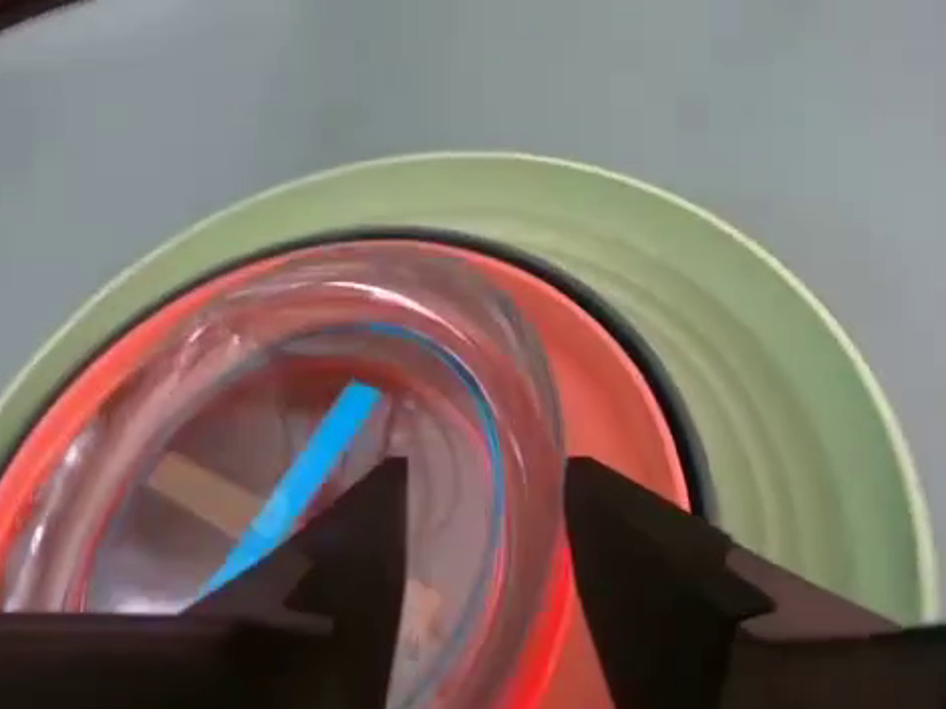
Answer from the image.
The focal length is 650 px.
<question>distance gripper fingertips→the salmon plate at column 620, row 411?</question>
<answer>7.4 centimetres from the fingertips.</answer>
